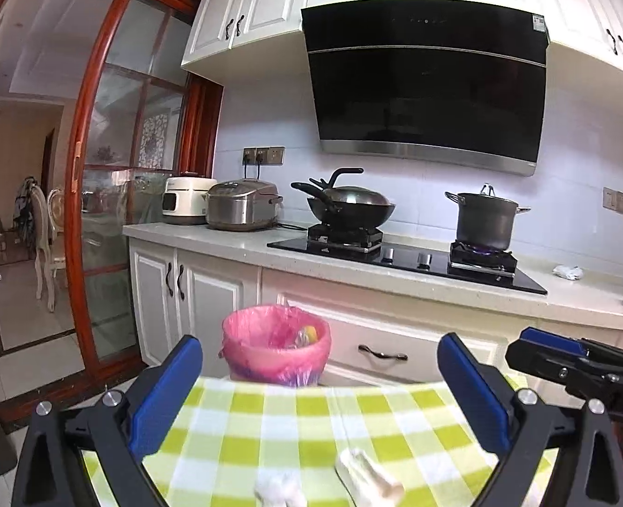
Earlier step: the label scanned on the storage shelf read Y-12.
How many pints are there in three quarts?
There are six pints in three quarts.
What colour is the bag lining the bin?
Pink
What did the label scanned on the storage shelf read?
The label on the storage shelf read Y-12.
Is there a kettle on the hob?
No
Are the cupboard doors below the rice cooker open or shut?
Shut
ok so the checked worktop located at (275, 421) and the spot at (329, 55), which one is further away from the camera in this shot
The spot at (329, 55).
Based on this photo, what's the distance between the checked worktop located at (275, 421) and the spot at (347, 42)? In centimeters, please.
Approx. 114.6 centimetres.
From the camera, how far is the spot at (347, 42)? In centimeters, please.
Approx. 84.0 centimetres.
